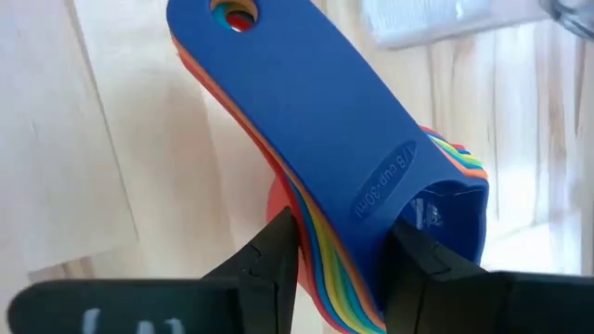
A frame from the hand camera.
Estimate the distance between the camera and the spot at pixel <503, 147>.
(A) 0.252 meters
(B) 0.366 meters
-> (A) 0.252 meters
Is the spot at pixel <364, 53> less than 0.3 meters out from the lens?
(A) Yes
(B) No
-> (A) Yes
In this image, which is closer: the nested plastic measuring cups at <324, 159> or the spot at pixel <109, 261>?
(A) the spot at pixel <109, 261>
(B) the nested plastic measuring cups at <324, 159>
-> (B) the nested plastic measuring cups at <324, 159>
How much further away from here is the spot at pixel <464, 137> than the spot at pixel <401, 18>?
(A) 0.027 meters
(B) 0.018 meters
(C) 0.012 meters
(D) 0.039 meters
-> (D) 0.039 meters
